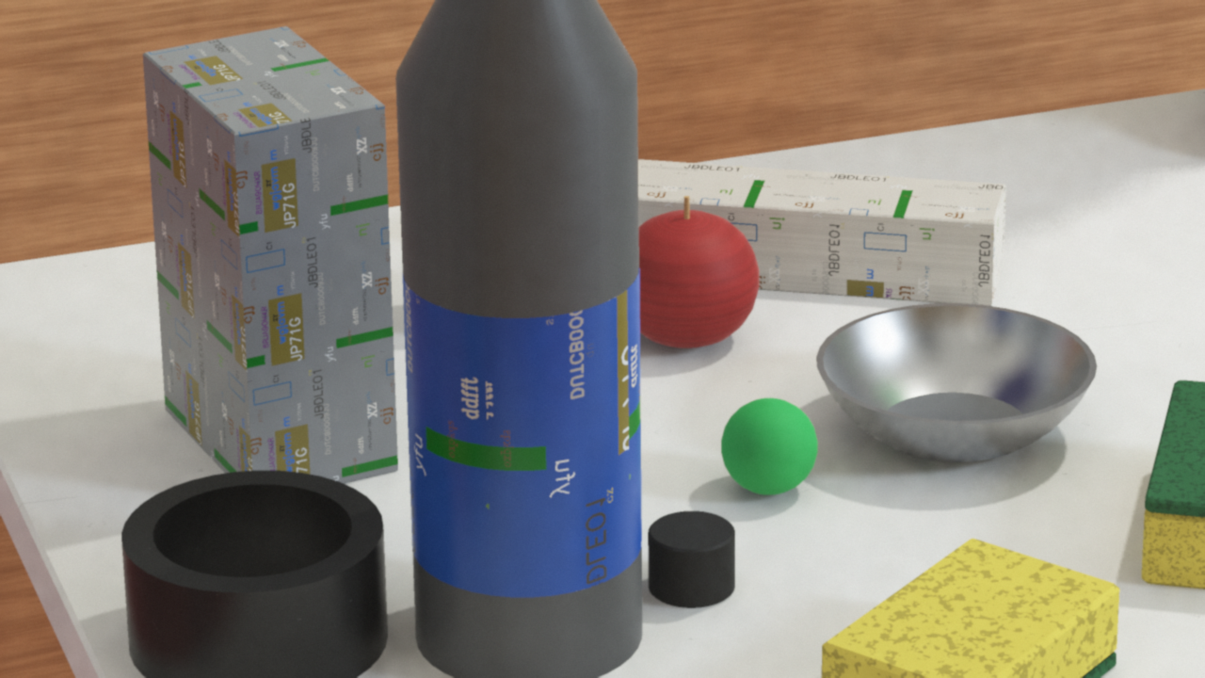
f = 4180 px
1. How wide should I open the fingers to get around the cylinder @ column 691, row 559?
0.1 ft
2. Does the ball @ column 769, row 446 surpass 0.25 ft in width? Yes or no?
no
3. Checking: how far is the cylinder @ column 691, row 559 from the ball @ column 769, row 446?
0.3 ft
